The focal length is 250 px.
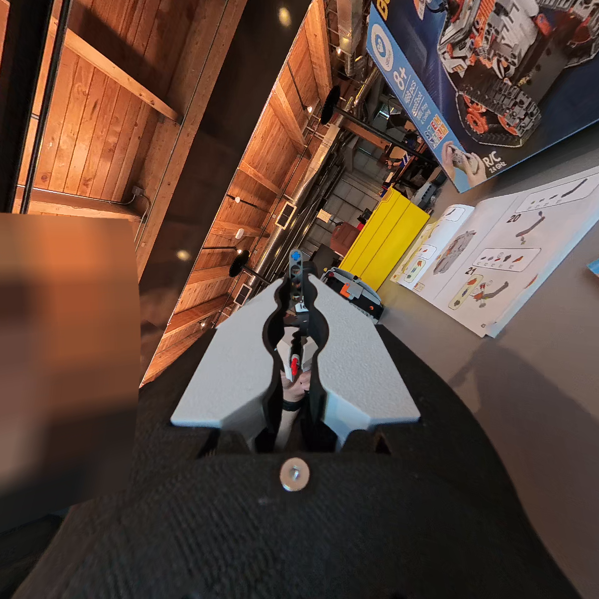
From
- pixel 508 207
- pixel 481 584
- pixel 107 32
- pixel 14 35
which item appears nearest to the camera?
pixel 481 584

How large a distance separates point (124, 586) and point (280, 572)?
2.3cm

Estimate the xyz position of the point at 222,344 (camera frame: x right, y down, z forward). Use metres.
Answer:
(-0.027, 0.016, 0.088)

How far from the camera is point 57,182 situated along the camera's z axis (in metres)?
2.504

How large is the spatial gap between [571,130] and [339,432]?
0.246 metres

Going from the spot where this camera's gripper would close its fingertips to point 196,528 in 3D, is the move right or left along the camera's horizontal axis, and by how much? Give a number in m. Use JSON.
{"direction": "left", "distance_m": 0.016}

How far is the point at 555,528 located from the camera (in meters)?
0.084

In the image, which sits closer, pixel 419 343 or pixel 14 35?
pixel 419 343

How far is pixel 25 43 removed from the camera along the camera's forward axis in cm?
151.2

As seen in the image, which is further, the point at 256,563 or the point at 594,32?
the point at 594,32

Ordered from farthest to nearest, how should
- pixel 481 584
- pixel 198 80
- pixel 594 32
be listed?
pixel 198 80 > pixel 594 32 > pixel 481 584

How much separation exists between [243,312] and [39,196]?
337.8 cm

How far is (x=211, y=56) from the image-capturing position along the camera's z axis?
8.986 ft

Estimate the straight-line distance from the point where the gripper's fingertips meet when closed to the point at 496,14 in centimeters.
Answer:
21.5

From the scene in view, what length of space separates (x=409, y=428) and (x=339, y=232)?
3.095 m

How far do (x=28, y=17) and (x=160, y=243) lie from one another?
7.402ft

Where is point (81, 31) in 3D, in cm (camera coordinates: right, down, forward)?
(-176.1, -217.0, 203.1)

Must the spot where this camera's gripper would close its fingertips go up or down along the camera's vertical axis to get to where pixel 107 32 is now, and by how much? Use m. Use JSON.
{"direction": "up", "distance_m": 2.288}

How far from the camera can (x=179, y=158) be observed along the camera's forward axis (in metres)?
3.059

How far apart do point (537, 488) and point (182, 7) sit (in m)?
4.087

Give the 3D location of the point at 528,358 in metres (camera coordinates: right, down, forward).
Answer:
(0.117, 0.030, 0.128)

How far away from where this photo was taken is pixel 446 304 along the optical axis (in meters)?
0.235

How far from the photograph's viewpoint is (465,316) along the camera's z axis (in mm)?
198

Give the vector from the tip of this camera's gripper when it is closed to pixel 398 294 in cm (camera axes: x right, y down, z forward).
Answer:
(16.3, 0.4, 25.7)

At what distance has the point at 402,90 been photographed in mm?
304

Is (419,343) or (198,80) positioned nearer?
(419,343)

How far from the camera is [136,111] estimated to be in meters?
2.738
